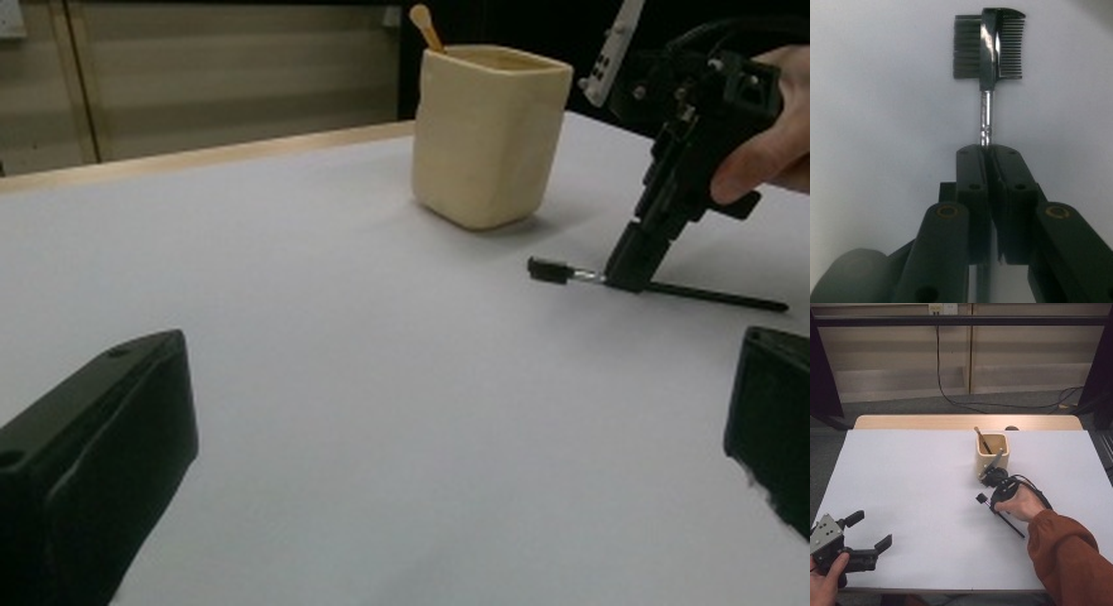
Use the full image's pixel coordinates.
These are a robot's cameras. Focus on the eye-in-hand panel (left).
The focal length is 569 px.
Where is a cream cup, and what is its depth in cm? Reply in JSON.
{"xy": [490, 129], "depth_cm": 36.0}
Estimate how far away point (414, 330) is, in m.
0.300
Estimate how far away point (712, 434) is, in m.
0.254
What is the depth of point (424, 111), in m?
0.389
